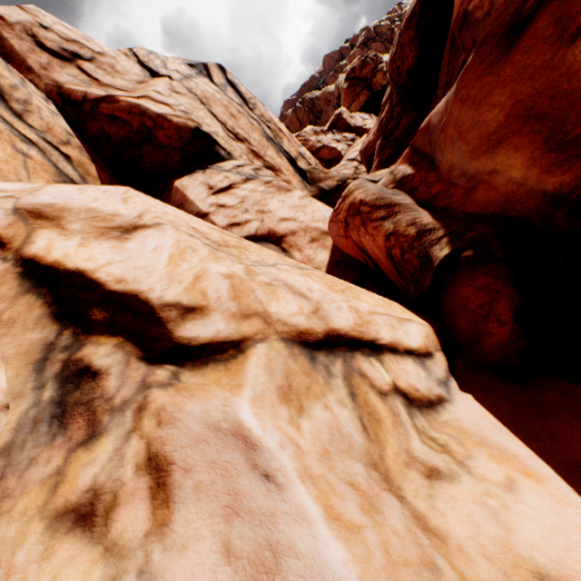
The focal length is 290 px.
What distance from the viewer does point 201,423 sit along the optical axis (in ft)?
8.72

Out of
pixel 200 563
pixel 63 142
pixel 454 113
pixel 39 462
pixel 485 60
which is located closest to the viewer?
pixel 200 563

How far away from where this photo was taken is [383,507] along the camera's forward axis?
2494 millimetres

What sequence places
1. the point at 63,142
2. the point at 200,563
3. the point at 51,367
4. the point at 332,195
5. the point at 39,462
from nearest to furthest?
the point at 200,563 → the point at 39,462 → the point at 51,367 → the point at 63,142 → the point at 332,195

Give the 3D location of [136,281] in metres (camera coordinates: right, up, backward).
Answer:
(-2.36, 0.13, -4.46)

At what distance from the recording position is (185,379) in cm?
327

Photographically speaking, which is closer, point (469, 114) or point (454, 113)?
point (469, 114)

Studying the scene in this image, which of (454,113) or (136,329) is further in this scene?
(454,113)

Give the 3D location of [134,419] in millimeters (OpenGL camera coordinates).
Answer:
(-1418, -1179, -2646)

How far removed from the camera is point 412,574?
6.50 feet

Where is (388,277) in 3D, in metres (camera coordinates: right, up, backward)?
(2.72, 0.36, -8.02)

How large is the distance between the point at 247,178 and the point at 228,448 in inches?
473

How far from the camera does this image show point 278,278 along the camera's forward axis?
17.6 ft

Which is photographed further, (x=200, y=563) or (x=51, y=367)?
(x=51, y=367)

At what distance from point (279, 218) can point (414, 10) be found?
8.11 metres

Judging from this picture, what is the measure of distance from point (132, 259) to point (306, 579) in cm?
476

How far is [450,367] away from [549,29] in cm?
477

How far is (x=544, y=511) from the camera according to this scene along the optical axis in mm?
2395

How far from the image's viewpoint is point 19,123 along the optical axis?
29.3 feet

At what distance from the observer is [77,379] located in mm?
3188

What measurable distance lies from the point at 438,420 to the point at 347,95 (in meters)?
77.5

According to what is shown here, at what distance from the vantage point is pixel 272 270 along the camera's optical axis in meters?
5.82

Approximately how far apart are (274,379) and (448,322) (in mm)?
3252
